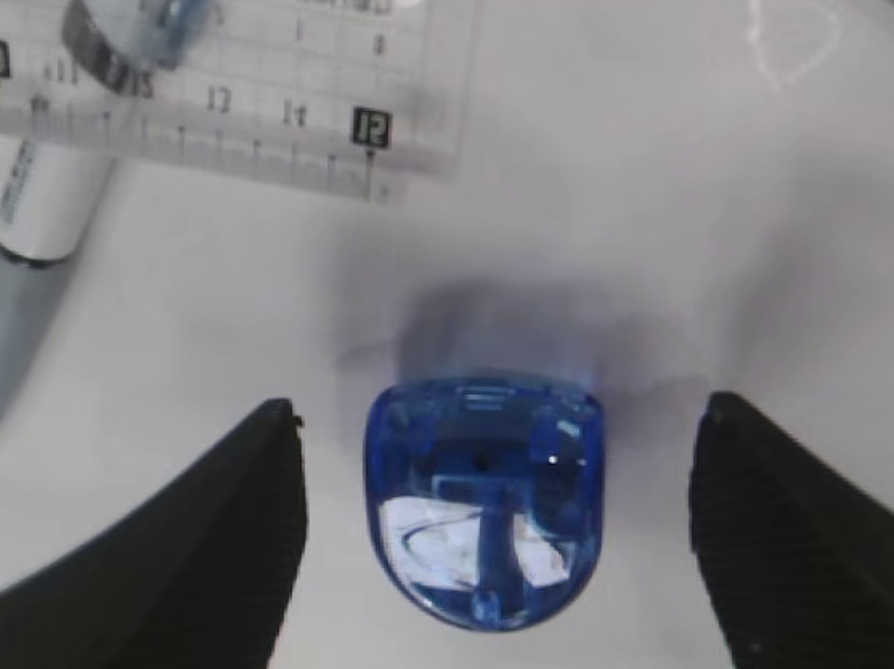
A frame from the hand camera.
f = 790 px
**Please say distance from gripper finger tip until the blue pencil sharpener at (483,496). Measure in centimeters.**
I'd put it at 1.1 cm.

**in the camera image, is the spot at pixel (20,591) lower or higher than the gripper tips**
In the camera image, the spot at pixel (20,591) appears lower than the gripper tips.

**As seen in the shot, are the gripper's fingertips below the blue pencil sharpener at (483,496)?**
No.

